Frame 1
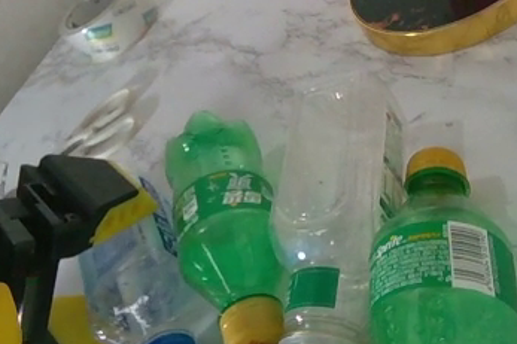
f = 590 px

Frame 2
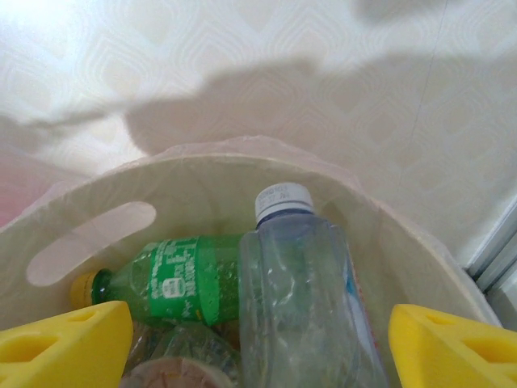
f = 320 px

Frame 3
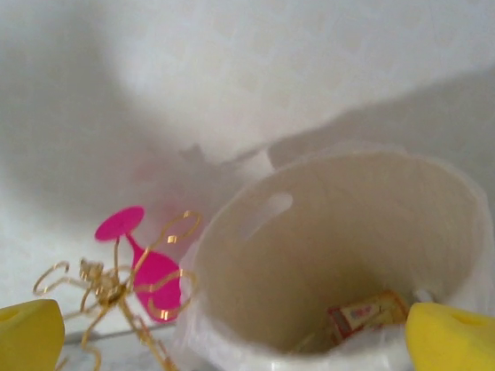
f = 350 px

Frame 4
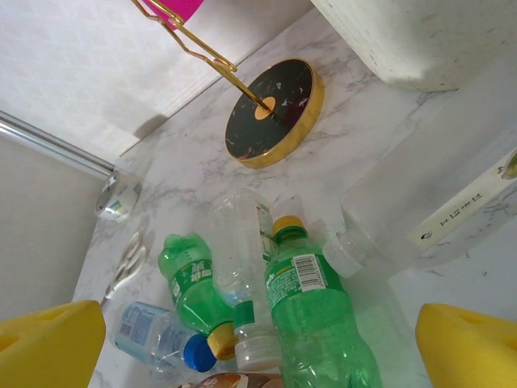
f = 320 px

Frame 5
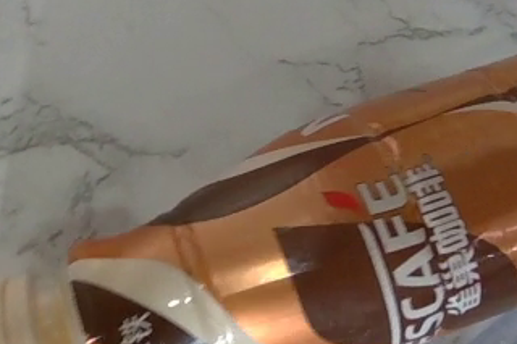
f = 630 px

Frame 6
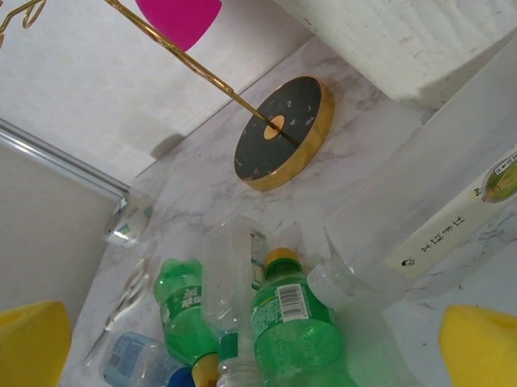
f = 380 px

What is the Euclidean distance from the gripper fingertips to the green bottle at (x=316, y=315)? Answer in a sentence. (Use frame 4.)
The distance separating the green bottle at (x=316, y=315) from the fingertips is 5.3 inches.

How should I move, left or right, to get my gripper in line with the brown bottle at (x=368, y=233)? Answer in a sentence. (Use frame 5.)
To center on the brown bottle at (x=368, y=233), the arm must translate right.

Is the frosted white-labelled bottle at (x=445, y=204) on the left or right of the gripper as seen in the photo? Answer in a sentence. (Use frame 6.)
Aligning the TCP with the frosted white-labelled bottle at (x=445, y=204) requires a shift to the right.

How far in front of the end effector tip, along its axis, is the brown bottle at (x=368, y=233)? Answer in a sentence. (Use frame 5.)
The remaining forward travel before the fingers are even with the brown bottle at (x=368, y=233) is 1.2 inches.

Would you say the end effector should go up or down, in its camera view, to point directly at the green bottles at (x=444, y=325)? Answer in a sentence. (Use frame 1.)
To face the green bottles at (x=444, y=325) head-on, the arm should shift in its camera frame down.

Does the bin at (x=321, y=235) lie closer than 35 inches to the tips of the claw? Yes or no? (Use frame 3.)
yes

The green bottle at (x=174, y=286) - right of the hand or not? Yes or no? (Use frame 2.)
no

